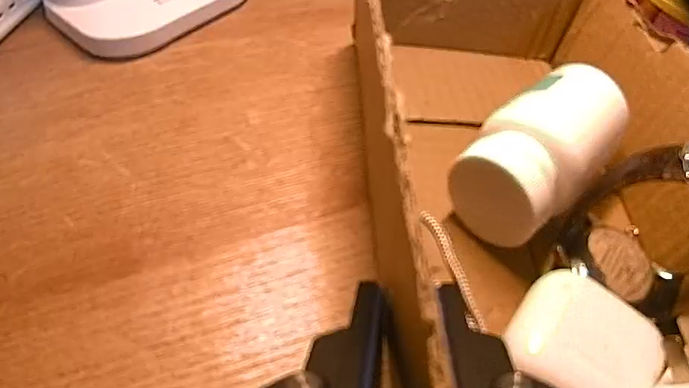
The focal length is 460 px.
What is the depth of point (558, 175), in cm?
14.0
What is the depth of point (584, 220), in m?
0.159
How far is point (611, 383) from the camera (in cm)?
10.7
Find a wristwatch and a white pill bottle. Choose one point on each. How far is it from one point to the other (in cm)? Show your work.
Wristwatch: at (611, 256), depth: about 15.3 cm
White pill bottle: at (540, 151), depth: about 13.8 cm
Difference in the image plane: about 4.9 cm
Depth difference = 15.3 - 13.8 = 1.5 cm
Straight-line distance = sqrt(difference in the image plane^2 + depth difference^2) = sqrt(4.9^2 + 1.5^2) = 5.1 cm
